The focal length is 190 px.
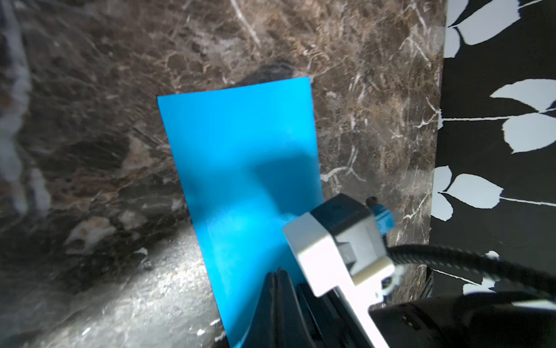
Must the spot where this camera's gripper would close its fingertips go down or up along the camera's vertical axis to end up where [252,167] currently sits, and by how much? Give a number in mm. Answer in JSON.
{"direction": "up", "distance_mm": 52}

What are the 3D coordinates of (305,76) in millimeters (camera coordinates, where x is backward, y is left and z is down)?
(-163, -27, -72)

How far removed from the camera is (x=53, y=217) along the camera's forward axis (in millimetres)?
78

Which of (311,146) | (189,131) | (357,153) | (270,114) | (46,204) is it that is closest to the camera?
(46,204)

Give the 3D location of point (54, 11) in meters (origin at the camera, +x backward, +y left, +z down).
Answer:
(-0.073, 0.083, -0.056)

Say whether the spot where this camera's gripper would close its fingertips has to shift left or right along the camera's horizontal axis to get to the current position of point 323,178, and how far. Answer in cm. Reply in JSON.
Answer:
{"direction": "right", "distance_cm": 4.8}

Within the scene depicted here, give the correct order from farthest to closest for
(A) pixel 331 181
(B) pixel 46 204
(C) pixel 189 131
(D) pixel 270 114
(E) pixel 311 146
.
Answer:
(A) pixel 331 181
(E) pixel 311 146
(D) pixel 270 114
(C) pixel 189 131
(B) pixel 46 204

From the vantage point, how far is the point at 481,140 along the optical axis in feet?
1.437

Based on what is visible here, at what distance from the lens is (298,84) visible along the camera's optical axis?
15.8cm

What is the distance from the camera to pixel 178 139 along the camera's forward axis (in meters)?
0.104

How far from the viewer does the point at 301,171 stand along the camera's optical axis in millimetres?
167

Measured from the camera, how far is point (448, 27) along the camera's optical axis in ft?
1.435

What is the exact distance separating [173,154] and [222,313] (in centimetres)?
10.3

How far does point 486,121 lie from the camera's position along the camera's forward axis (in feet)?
1.399

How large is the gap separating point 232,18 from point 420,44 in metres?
0.377

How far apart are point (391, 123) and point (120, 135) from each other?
0.318 meters

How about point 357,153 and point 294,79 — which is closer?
point 294,79

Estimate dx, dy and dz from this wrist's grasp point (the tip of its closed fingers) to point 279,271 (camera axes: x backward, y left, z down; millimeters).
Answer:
(4, -3, -5)

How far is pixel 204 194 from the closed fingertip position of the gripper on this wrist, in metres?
0.059

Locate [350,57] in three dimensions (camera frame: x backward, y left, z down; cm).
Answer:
(-20.3, -8.1, -10.9)

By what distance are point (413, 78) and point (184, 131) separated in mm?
387

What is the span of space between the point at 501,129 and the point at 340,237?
56.9cm

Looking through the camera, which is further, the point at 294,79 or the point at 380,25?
the point at 380,25

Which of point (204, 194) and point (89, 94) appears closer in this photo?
point (89, 94)

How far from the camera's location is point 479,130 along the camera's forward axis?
436 mm

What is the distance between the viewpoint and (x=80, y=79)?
0.079m

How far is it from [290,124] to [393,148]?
226mm
